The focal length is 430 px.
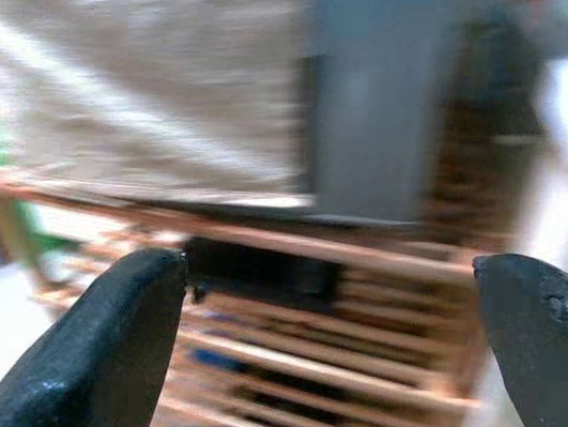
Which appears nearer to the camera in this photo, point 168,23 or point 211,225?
point 168,23

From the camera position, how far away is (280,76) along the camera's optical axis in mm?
333

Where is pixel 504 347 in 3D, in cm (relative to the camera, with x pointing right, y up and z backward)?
(4.5, -2.8, -8.7)

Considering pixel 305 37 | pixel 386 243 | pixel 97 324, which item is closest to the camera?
pixel 97 324

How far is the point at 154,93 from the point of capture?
36.8 centimetres

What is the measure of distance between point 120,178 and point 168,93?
0.363 ft

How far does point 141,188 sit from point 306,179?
6.47 inches

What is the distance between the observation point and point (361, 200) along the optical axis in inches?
15.40

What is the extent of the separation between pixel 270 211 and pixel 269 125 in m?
0.083

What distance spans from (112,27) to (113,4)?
0.057 feet

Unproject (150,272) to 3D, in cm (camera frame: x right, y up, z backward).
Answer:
(-2.5, -1.1, -8.0)

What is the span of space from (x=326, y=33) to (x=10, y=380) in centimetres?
30.2

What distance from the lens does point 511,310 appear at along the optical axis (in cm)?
8.3

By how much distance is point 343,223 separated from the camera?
40.5 cm

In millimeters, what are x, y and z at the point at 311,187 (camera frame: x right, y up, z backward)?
(25, 23, -385)

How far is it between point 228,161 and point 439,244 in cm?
20.4

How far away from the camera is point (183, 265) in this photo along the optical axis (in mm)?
98

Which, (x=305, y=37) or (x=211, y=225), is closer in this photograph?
(x=305, y=37)

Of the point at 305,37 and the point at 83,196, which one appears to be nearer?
the point at 305,37

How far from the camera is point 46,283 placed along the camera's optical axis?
690mm

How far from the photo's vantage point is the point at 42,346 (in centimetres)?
6.3

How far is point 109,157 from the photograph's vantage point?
419 millimetres

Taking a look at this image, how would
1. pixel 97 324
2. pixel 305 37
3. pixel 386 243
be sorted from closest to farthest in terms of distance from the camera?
pixel 97 324, pixel 305 37, pixel 386 243
